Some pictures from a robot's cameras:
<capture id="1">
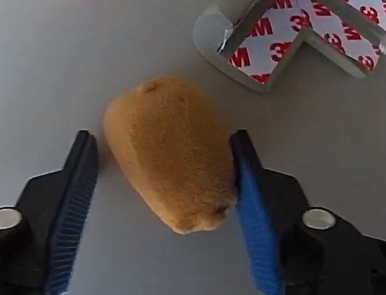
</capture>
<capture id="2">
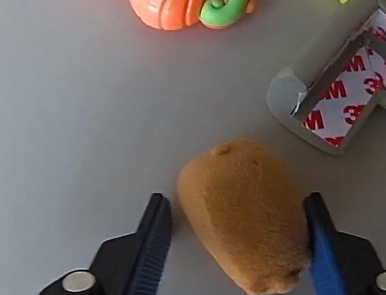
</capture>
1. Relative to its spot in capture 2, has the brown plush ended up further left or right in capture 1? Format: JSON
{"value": "left"}
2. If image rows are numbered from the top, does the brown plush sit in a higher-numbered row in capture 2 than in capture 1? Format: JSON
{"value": "yes"}
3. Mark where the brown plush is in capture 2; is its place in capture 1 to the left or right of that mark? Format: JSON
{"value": "left"}
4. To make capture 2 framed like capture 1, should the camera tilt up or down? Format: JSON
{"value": "down"}
